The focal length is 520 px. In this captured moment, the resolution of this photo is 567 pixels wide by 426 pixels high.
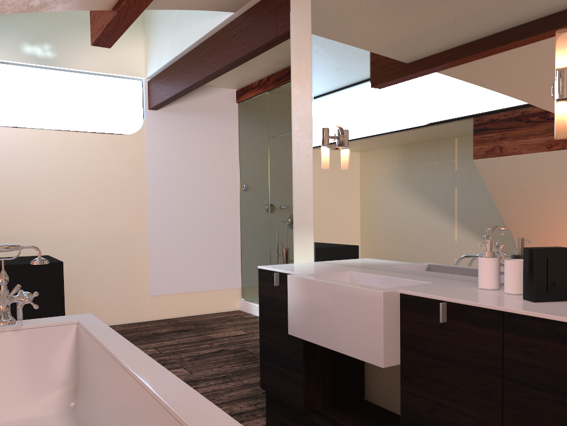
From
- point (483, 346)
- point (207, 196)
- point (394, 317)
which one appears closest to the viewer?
point (483, 346)

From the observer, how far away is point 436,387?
170cm

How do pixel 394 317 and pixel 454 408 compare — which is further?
pixel 394 317

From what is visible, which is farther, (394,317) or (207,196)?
(207,196)

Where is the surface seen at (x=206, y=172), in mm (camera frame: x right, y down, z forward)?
(-844, -448, 5801)

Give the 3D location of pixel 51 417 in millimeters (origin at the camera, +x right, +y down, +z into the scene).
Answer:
(-964, 849, 2149)

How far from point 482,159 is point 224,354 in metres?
2.84

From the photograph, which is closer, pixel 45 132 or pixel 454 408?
pixel 454 408

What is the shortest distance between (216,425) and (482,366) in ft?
2.75

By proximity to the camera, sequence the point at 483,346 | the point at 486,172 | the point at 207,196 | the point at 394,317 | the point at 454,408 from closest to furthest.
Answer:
the point at 483,346
the point at 454,408
the point at 394,317
the point at 486,172
the point at 207,196

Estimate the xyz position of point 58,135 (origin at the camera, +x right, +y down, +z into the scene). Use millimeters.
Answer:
(-2133, -734, 5025)

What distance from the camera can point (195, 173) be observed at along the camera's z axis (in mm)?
5728

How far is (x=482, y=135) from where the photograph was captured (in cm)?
197

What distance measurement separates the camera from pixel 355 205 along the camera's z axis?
2.60 metres

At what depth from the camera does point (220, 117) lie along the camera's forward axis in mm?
5914

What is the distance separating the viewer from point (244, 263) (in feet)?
19.5

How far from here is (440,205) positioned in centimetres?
214

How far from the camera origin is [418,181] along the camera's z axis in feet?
7.35

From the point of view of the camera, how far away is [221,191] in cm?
589

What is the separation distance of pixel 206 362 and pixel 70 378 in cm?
172

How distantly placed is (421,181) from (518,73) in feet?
1.85

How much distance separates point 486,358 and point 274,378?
1.32 meters

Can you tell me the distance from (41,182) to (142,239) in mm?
1089
